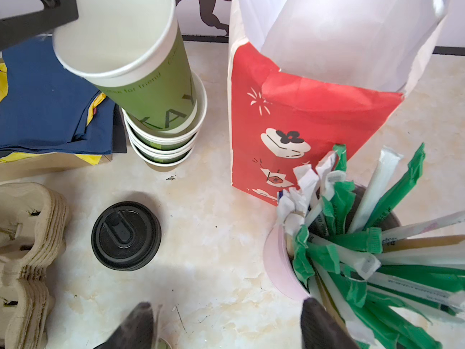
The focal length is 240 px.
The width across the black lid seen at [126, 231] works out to 8.9 cm.
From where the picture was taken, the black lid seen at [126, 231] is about 32.8 cm away.
